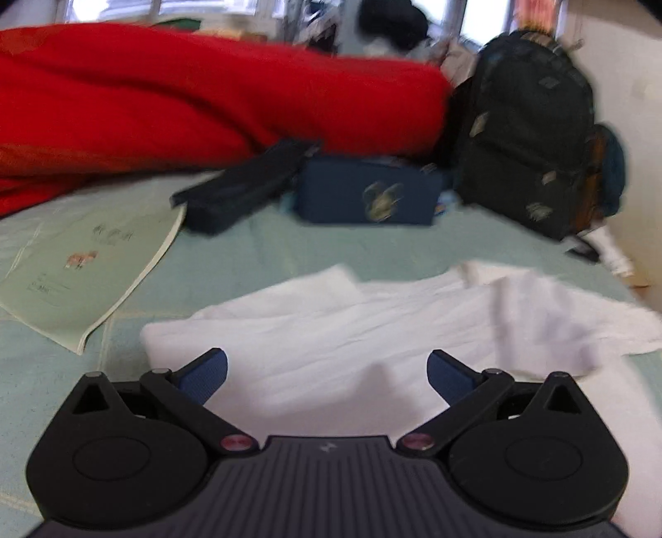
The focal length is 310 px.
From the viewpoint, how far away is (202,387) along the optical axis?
107 millimetres

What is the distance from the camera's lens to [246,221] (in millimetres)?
333

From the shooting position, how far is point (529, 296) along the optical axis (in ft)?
0.93

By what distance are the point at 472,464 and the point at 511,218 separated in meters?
0.58

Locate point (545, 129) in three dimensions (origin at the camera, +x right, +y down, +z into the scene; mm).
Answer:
(415, -284, 426)

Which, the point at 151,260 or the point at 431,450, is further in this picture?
the point at 151,260

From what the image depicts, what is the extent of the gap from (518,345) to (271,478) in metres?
0.25

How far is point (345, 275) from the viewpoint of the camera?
0.819 ft

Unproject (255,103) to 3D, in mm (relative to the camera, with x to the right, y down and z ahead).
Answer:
(-104, -253, 386)

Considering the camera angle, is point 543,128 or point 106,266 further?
point 543,128

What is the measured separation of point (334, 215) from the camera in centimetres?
35.8

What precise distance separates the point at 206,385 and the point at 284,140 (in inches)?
15.47

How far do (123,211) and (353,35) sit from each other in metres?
1.56

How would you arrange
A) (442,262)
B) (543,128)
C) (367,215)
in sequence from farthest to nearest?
1. (543,128)
2. (367,215)
3. (442,262)

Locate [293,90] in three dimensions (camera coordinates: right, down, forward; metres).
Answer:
(-0.052, -0.278, 0.394)

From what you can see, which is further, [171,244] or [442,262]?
[442,262]

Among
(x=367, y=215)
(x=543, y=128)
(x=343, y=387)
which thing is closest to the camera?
(x=343, y=387)

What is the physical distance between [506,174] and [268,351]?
0.54 meters

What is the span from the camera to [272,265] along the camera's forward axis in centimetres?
27.7

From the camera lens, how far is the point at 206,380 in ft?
0.36

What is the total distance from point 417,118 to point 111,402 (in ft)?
2.04

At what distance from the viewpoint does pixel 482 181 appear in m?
0.51

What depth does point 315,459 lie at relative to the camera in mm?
55
